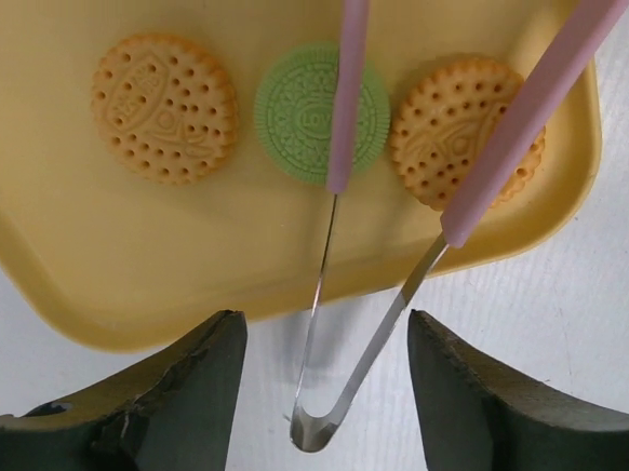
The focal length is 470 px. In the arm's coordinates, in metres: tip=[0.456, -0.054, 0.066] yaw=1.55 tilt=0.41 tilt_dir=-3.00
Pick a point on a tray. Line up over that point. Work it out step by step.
Tray: pixel (130, 254)
Going straight down, the gripper lands at: (333, 265)
Offset right in the image ≈ -0.084 m
Offset up in the image ≈ 0.000 m
Image right, in the arm's axes = (cos(yaw), sin(yaw)) = (cos(1.55), sin(1.55)) = (0.021, 1.000)
Image up, in the arm's axes = (-sin(yaw), cos(yaw)) = (-1.000, 0.021)
Move = offset right × image right + offset up × image up = -0.084 × (0.021, 1.000) + 0.000 × (-1.000, 0.021) = (-0.002, -0.084) m
Target = tip + move = (0.456, -0.054) + (-0.002, -0.084) = (0.454, -0.138) m
Distance to move = √((-0.002)² + (-0.084)²) = 0.084 m
Lined up to begin with (within 0.02 m)? 0.084 ≥ 0.02, so no
